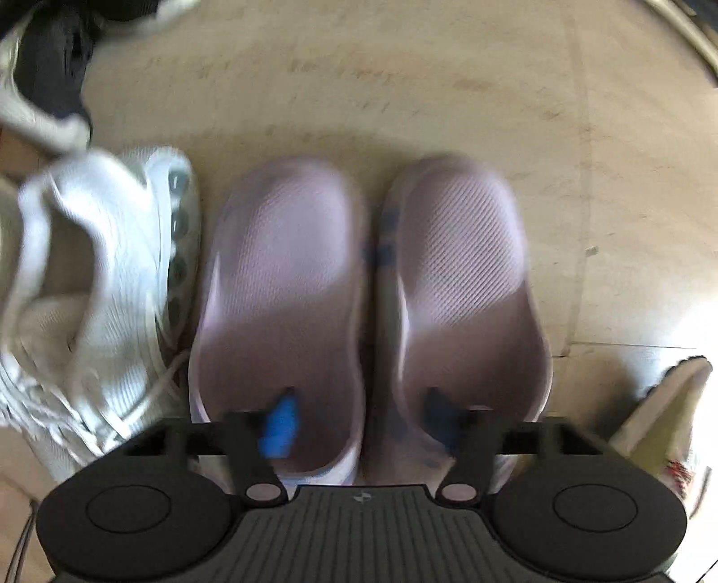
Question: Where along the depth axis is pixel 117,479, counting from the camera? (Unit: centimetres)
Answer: 4.7

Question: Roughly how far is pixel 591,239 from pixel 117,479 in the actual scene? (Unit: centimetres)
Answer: 27.1

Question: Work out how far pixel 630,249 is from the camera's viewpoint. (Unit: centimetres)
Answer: 19.7

